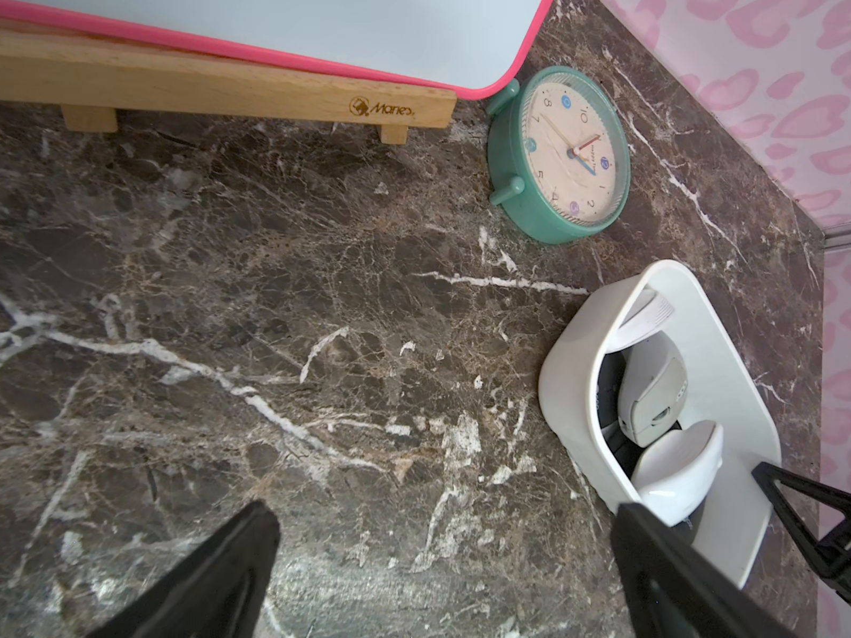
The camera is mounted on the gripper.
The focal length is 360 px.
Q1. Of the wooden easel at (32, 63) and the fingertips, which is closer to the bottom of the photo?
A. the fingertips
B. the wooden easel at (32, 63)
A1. A

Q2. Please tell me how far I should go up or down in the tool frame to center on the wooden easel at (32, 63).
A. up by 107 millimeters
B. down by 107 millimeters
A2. A

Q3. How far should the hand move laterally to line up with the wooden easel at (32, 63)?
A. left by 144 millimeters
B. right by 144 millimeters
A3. A

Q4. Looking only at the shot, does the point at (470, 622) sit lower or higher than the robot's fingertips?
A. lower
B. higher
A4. A

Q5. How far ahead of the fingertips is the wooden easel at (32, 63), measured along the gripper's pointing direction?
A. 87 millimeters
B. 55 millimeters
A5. A

